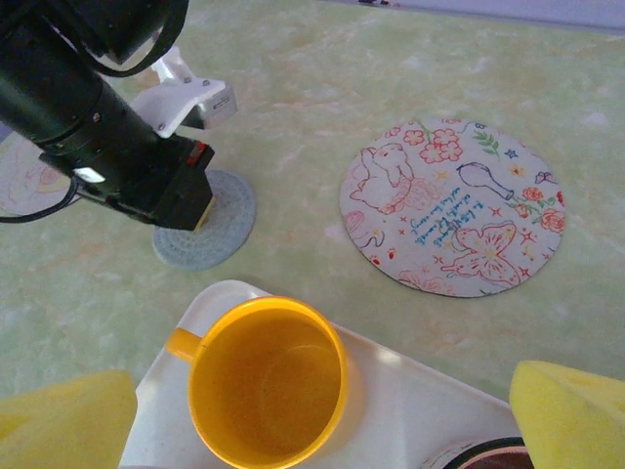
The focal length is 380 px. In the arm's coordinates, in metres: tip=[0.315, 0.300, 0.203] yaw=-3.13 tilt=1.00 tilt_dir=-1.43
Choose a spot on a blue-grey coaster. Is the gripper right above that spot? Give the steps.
Blue-grey coaster: at (200, 249)
Where the gripper would land: (381, 435)
Gap right in the image: about -0.146 m
Gap up in the image: about 0.155 m
Image right, in the arm's axes = (cos(yaw), sin(yaw)) = (cos(-3.13), sin(-3.13)) = (-1.000, -0.012)
Image up, in the arm's axes = (-sin(yaw), cos(yaw)) = (0.012, -1.000)
Move = gap right * image right + gap up * image up = -0.146 * (-1.000, -0.012) + 0.155 * (0.012, -1.000) = (0.148, -0.153) m
New position = tip + move = (0.315, 0.300) + (0.148, -0.153) = (0.463, 0.147) m
Distance to move = sqrt(0.148^2 + (-0.153)^2) = 0.213 m
Lined up (within 0.02 m)? 0.213 >= 0.02, so no
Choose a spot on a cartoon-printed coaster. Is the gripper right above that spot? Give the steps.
Cartoon-printed coaster: at (452, 207)
Where the gripper would land: (381, 435)
Gap right in the image: about 0.078 m
Gap up in the image: about 0.166 m
Image right, in the arm's axes = (cos(yaw), sin(yaw)) = (cos(-3.13), sin(-3.13)) = (-1.000, -0.012)
Image up, in the arm's axes = (-sin(yaw), cos(yaw)) = (0.012, -1.000)
Move = gap right * image right + gap up * image up = 0.078 * (-1.000, -0.012) + 0.166 * (0.012, -1.000) = (-0.076, -0.167) m
New position = tip + move = (0.315, 0.300) + (-0.076, -0.167) = (0.239, 0.133) m
Distance to move = sqrt((-0.076)^2 + (-0.167)^2) = 0.183 m
Lined up (within 0.02 m)? 0.183 >= 0.02, so no
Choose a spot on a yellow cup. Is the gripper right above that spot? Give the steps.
Yellow cup: at (276, 396)
Where the gripper would land: (381, 435)
Gap right in the image: about -0.069 m
Gap up in the image: about 0.026 m
Image right, in the arm's axes = (cos(yaw), sin(yaw)) = (cos(-3.13), sin(-3.13)) = (-1.000, -0.012)
Image up, in the arm's axes = (-sin(yaw), cos(yaw)) = (0.012, -1.000)
Move = gap right * image right + gap up * image up = -0.069 * (-1.000, -0.012) + 0.026 * (0.012, -1.000) = (0.069, -0.025) m
New position = tip + move = (0.315, 0.300) + (0.069, -0.025) = (0.384, 0.275) m
Distance to move = sqrt(0.069^2 + (-0.025)^2) = 0.073 m
Lined up (within 0.02 m)? 0.073 >= 0.02, so no
